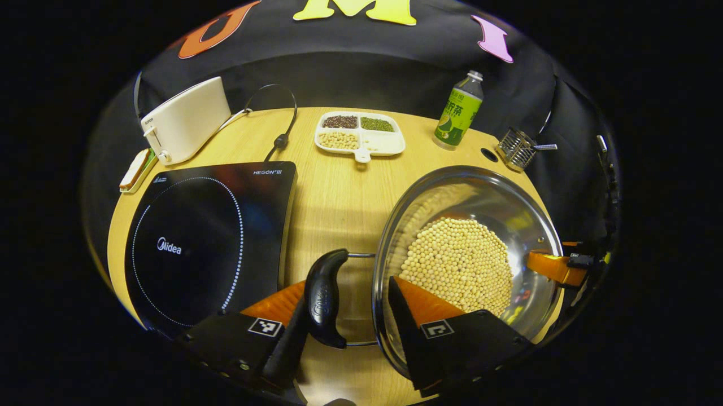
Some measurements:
Comparing pixel <262, 241> and pixel <456, 180>, the more distant object is pixel <456, 180>.
Comparing pixel <323, 276> and the bean-filled pot at <486, 192>, the more distant object is the bean-filled pot at <486, 192>.
Comparing pixel <366, 142> and pixel <504, 182>, the more distant object is pixel <366, 142>.
Comparing pixel <247, 127> and pixel <400, 82>, the more distant object is pixel <400, 82>.
The segment joining the bean-filled pot at <486, 192> and pixel <366, 142> has a length of 202mm.
The distance from pixel <323, 276> to pixel <262, 241> is 65mm.
